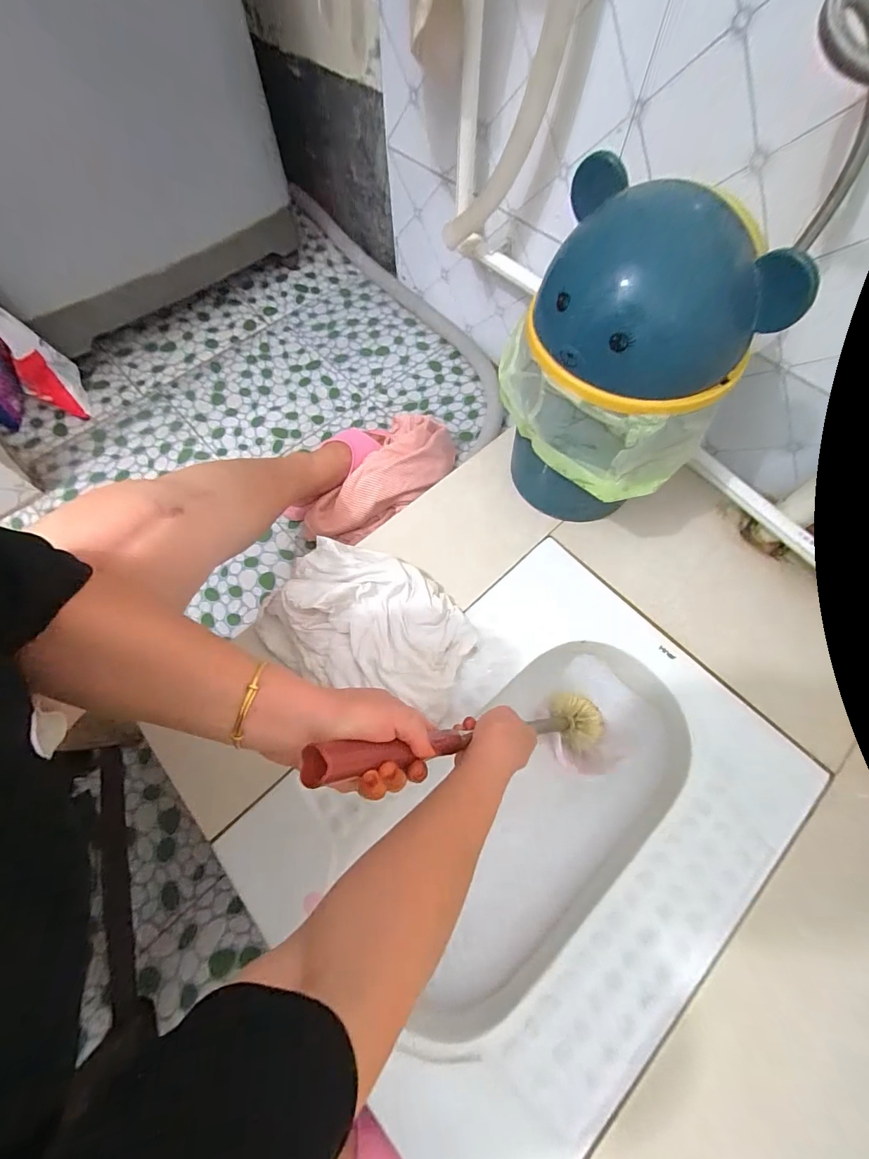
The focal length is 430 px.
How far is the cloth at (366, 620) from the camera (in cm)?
54.7
